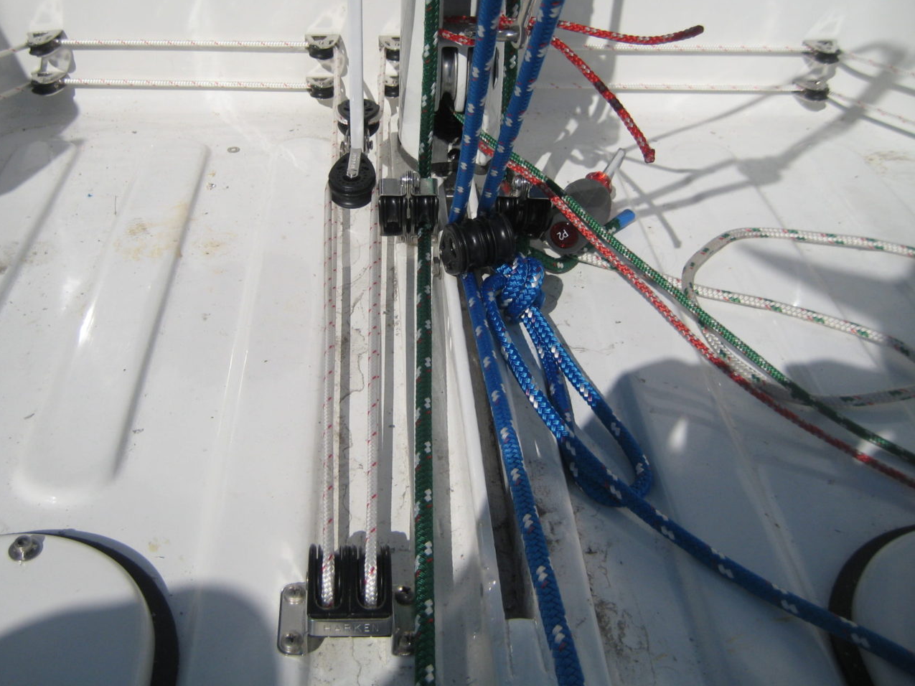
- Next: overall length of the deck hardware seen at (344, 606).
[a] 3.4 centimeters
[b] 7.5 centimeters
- [b] 7.5 centimeters
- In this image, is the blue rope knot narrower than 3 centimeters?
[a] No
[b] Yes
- [a] No
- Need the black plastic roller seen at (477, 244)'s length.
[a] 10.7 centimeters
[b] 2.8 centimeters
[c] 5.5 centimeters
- [c] 5.5 centimeters
